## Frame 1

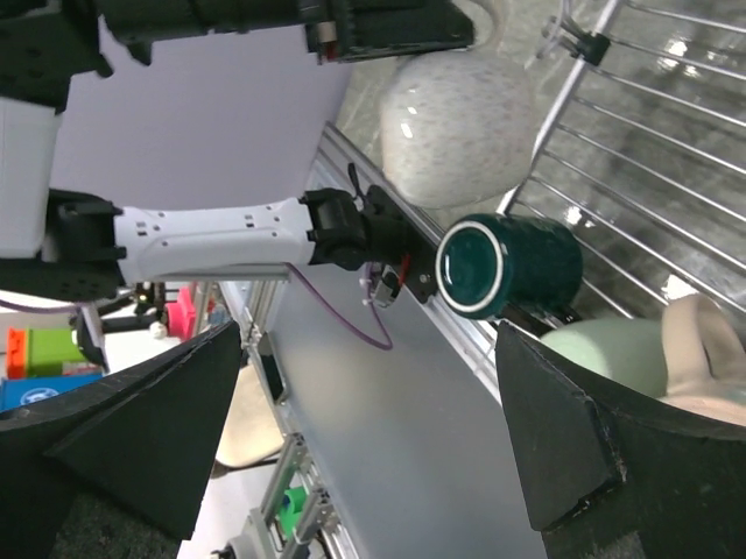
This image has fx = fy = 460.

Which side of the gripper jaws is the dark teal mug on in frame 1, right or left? Right.
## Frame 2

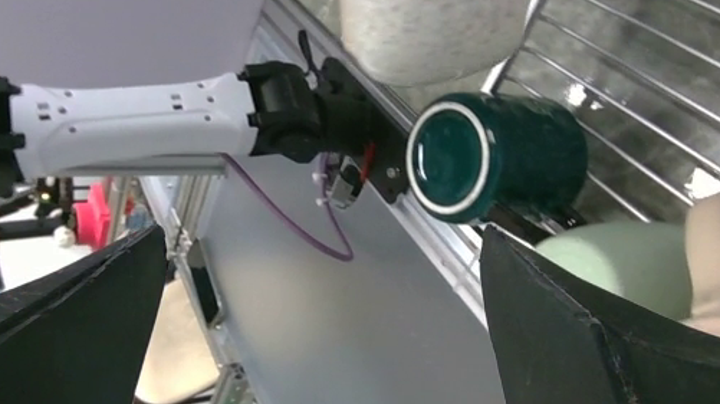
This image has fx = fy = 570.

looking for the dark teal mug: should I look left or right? Right.
